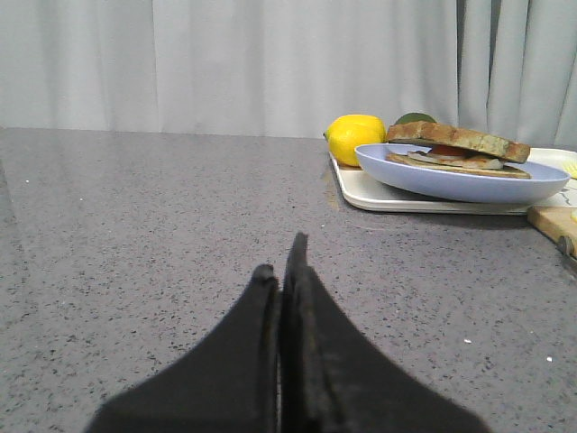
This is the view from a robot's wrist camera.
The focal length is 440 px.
depth from camera for the lemon
Report lengths in cm. Leave out the unit.

57.4

Give me the range from the camera to the spot at pixel (30, 75). Report lengths in cm. Leave out the unit.

74.2

